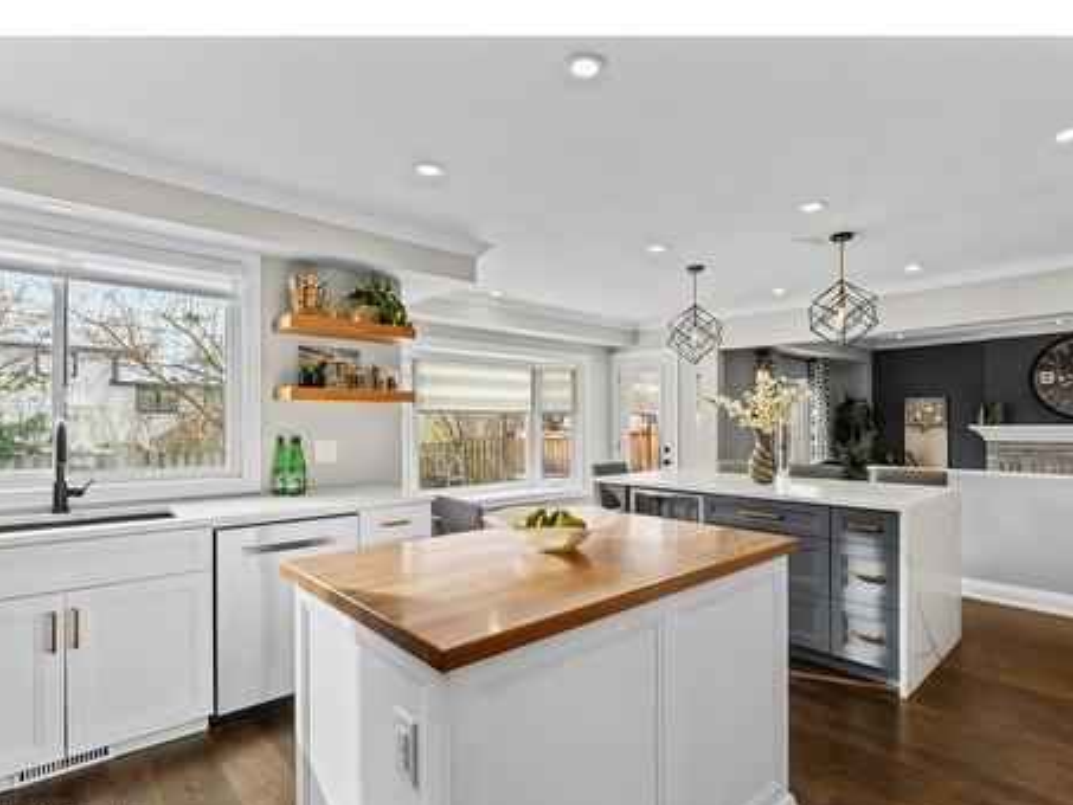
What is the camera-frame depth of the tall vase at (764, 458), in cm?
374.6
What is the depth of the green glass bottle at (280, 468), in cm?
318.9
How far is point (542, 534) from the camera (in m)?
1.671
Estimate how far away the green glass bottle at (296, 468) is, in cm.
320.9
